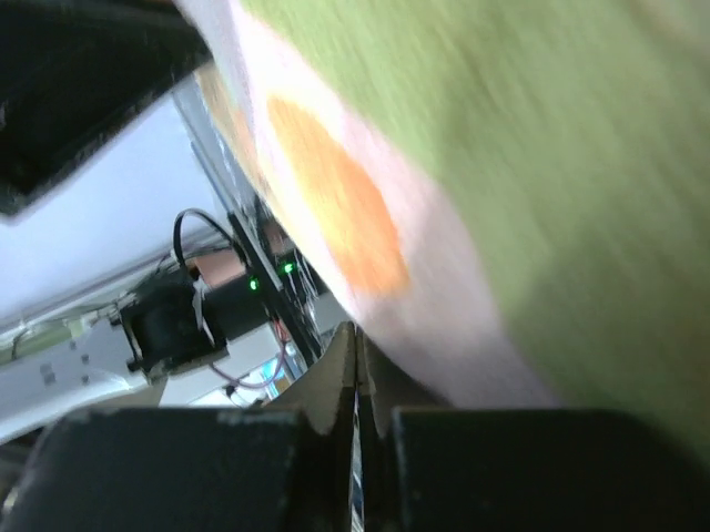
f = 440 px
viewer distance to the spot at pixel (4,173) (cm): 13.5
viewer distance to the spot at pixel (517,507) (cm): 2.9
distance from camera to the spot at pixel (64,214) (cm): 63.9
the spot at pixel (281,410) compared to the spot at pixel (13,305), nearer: spot at pixel (281,410)
